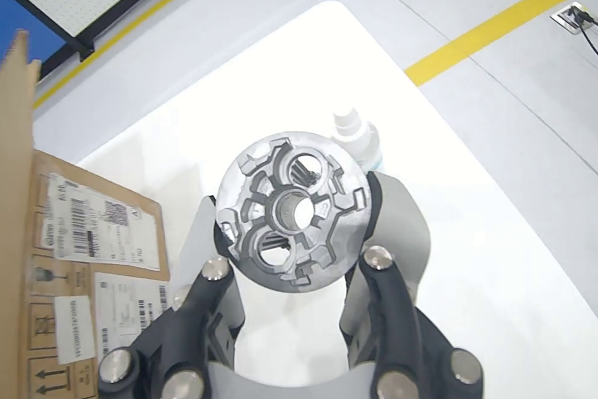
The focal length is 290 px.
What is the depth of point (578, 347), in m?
0.200
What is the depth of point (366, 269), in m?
0.081
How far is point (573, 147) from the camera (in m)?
0.761
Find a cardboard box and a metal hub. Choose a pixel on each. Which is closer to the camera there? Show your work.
Cardboard box: pixel (6, 254), depth ≈ 18.0 cm
Metal hub: pixel (284, 249), depth ≈ 9.5 cm
Compare the depths: 9.5 < 18.0
Closer: metal hub
